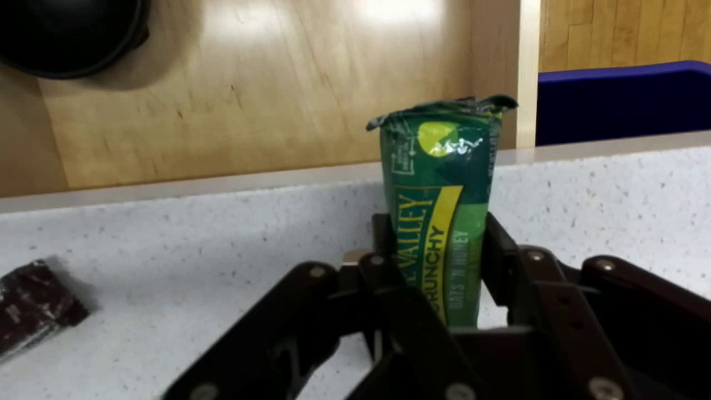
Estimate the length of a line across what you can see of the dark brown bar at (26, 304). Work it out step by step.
Physical size ≈ 3.3 cm
Endpoints: (10, 271), (44, 338)
Size in pixels = √((44 - 10)² + (338 - 271)²) = 75 px
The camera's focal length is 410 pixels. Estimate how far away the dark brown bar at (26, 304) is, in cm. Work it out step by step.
Depth = focal length × physical size / size in pixels = 410 × 3.3 / 75 = 18.0 cm
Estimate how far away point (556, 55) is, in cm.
101.6
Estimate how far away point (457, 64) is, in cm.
32.9
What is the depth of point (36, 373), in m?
0.213
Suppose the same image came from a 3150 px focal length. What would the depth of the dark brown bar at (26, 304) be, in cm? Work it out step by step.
Depth = focal length × physical size / size in pixels = 3150 × 3.3 / 75 = 138.6 cm
